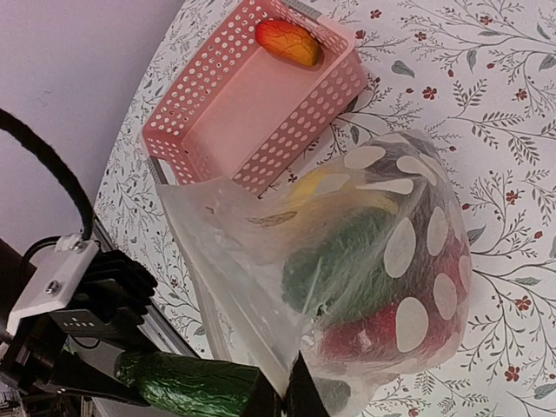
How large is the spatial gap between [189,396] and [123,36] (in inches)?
29.35

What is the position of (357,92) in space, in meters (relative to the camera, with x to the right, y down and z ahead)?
(0.091, -0.134, 0.321)

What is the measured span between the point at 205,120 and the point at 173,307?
315mm

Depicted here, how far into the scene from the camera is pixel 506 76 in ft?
0.771

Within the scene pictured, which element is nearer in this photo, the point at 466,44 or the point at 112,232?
the point at 466,44

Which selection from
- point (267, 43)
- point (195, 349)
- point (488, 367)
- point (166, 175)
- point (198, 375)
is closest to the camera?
point (198, 375)

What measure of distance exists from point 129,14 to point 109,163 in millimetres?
375

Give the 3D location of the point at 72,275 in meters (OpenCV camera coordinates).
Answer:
(-0.084, 0.028, 0.098)

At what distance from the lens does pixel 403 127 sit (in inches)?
11.68

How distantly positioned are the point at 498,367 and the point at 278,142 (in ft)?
1.097

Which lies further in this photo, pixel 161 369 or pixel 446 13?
pixel 446 13

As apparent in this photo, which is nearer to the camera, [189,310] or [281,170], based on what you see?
[281,170]

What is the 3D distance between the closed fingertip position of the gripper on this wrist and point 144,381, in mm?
118

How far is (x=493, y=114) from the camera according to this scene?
24.3cm

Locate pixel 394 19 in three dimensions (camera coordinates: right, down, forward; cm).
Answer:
(14.8, -24.1, 30.9)

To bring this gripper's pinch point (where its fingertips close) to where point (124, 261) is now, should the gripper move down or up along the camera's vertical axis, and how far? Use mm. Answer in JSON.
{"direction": "up", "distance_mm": 30}

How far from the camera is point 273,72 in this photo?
15.62 inches

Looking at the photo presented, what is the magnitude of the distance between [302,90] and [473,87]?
8.35 inches

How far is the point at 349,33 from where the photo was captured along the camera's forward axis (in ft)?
0.817

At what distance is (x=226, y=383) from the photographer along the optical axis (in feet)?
0.454

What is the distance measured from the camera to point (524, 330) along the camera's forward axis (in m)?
0.205

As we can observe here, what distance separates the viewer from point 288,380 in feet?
0.233

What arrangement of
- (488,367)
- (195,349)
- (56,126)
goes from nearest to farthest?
(488,367) < (195,349) < (56,126)

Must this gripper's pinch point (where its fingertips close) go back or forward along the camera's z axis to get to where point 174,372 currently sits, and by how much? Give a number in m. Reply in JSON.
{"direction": "forward", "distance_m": 0.058}

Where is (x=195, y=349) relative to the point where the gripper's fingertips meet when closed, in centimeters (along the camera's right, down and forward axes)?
(-13.6, 17.4, 32.8)

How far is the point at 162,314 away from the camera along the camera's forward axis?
47.2 cm

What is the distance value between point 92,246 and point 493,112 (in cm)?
35.3
